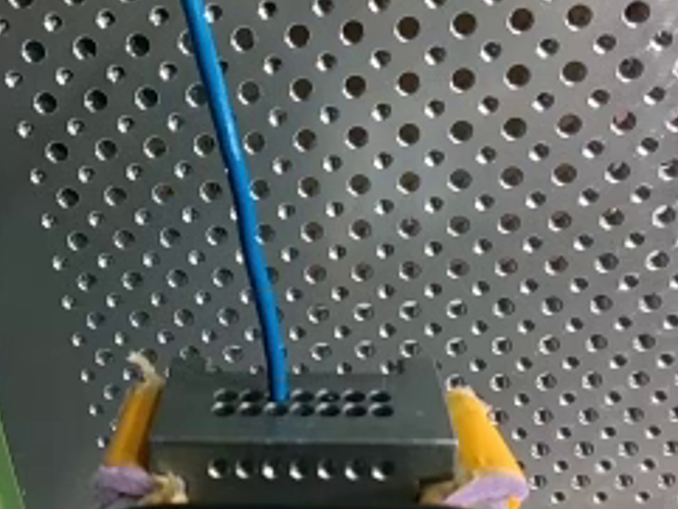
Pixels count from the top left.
how far is the surface at (147,23) from the surface at (459,167) in real life
Roughly is fine.

5 inches

Which has more distance from the camera: the surface at (147,23) or the surface at (527,285)?

the surface at (527,285)

Guess how far the surface at (459,167) is from the lens. Roughly is fine.

13 inches

I'd like to know which is nearer the camera: the surface at (71,71) or the surface at (617,487).

the surface at (71,71)

Estimate the distance between the camera and the surface at (291,257). Roughly is fine.

14 inches

From where this photo was taken, how far away is the surface at (279,288)? Roughly is fine.

14 inches

